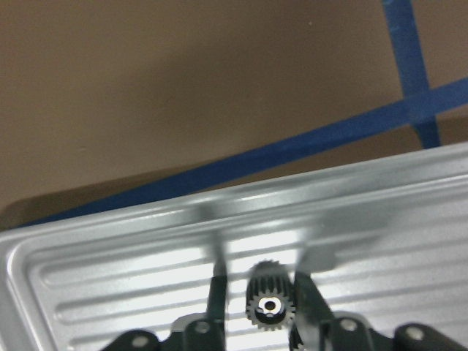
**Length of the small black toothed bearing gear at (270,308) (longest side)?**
29 mm

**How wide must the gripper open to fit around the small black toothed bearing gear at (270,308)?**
20 mm

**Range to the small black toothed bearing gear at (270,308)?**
148 mm

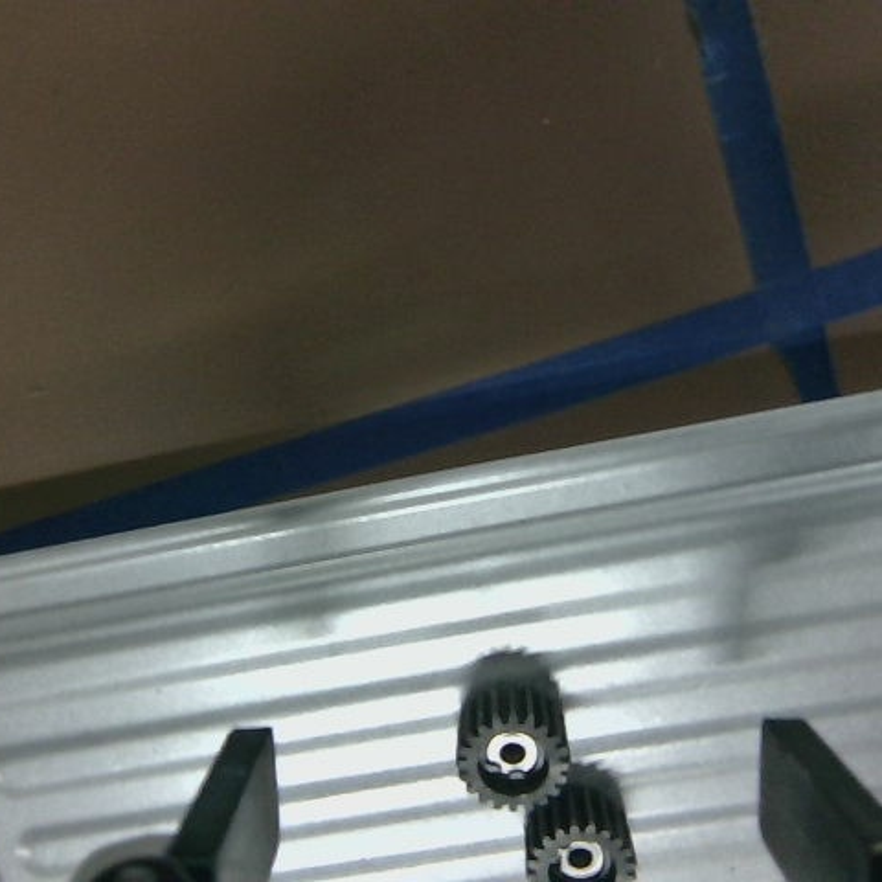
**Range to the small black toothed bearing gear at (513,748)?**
168 mm

